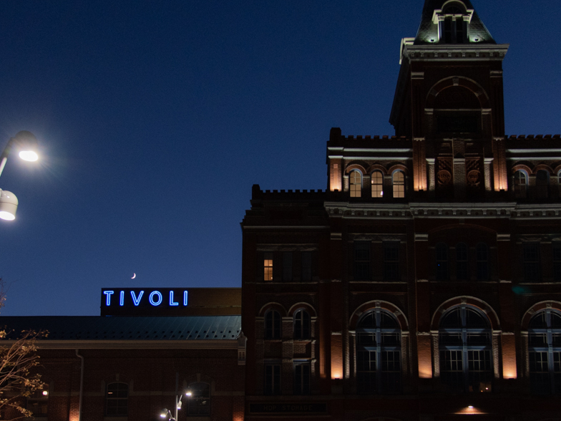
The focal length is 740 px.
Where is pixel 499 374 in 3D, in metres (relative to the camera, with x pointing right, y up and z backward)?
(13.99, -10.43, -47.75)

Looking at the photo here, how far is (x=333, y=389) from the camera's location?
47506 mm

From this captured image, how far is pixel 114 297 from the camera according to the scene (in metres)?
59.4

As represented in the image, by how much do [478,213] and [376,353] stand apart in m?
11.5

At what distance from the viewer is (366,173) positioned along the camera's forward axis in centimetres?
5152

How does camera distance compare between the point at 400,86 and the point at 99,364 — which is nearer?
the point at 99,364

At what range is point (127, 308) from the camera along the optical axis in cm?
5905

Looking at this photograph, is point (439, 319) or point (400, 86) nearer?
point (439, 319)

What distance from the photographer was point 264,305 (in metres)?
49.7

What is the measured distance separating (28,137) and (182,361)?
122 feet

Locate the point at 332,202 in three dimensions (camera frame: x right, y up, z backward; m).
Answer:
(3.45, 0.50, -49.60)

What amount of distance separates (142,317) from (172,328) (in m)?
3.87

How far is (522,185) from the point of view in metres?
51.6

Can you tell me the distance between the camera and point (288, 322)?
49.4 m

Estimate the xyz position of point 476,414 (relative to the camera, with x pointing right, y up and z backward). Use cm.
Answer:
(1221, -1266, -4656)

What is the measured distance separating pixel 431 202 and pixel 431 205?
195mm

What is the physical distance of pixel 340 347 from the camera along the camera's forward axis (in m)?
48.1

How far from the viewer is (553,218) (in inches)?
1982

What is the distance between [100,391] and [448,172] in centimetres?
2762

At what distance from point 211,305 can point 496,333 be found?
2274 centimetres

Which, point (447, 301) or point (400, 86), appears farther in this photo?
point (400, 86)
